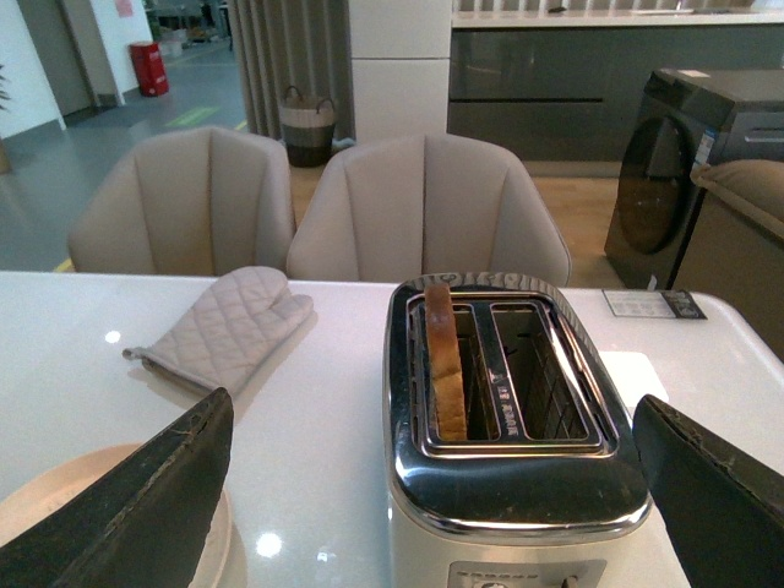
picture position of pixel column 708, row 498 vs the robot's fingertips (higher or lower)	Lower.
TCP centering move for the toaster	Right by 6.5 centimetres, then down by 14.7 centimetres.
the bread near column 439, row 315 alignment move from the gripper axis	Right by 2.2 centimetres, then down by 9.9 centimetres.
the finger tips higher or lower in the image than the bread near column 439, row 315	Lower.
